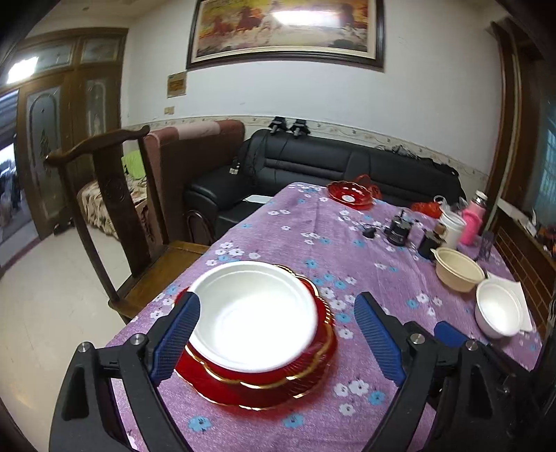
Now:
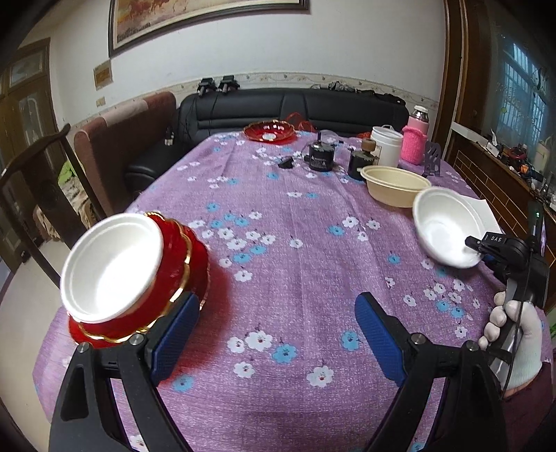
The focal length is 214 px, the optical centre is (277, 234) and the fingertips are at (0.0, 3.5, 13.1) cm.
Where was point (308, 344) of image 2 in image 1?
[392, 391]
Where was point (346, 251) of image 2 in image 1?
[419, 322]
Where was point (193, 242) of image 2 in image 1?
[322, 304]
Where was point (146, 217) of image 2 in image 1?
[287, 273]
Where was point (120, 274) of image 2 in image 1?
[247, 319]
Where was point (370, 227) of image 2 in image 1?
[435, 304]
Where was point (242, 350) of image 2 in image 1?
[346, 394]
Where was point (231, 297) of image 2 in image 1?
[337, 351]
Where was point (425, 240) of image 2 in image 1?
[484, 320]
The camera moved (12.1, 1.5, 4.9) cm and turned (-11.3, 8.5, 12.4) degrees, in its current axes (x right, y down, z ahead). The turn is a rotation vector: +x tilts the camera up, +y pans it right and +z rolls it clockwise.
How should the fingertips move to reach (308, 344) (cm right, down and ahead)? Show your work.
Match in image 1: (392, 391)
Lens distortion: too large to triangulate
Depth ≈ 19.6 cm
Right of the camera ≈ 3.1 cm
Down from the camera ≈ 11.2 cm
Offset = (right, down, depth) − fingertips = (3.1, 11.2, 19.6) − (0.0, 3.5, 13.1) = (3.1, 7.7, 6.5) cm
If I closed now, would that point be between the fingertips? no
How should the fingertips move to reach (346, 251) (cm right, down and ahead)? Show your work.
Match in image 1: (419, 322)
Lens distortion: too large to triangulate
Depth ≈ 29.2 cm
Right of the camera ≈ 9.9 cm
Down from the camera ≈ 2.4 cm
Offset = (right, down, depth) − fingertips = (9.9, 2.4, 29.2) − (0.0, 3.5, 13.1) = (9.9, -1.1, 16.1) cm
If I closed now, would that point be between the fingertips? no
